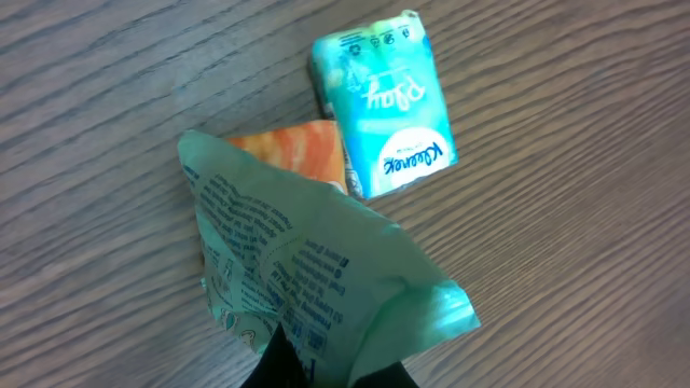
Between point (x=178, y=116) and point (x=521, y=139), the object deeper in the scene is point (x=521, y=139).
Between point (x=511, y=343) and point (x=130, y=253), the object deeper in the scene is point (x=511, y=343).
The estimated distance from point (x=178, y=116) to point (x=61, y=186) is 0.057 m.
